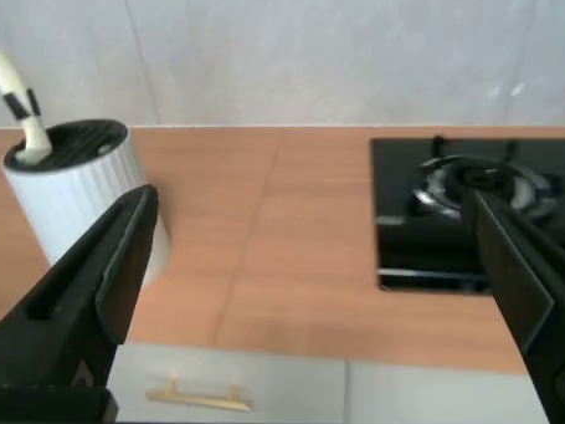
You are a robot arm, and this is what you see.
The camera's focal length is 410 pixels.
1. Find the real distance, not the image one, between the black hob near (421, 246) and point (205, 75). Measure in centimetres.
That's roughly 60 centimetres.
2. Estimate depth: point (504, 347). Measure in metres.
I'd estimate 0.44 metres.
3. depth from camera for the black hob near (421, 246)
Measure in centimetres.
The depth is 57 centimetres.
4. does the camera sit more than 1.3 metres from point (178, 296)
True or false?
False
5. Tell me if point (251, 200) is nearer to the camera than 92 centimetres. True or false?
True
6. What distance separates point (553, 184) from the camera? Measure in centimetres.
It's 66 centimetres away.
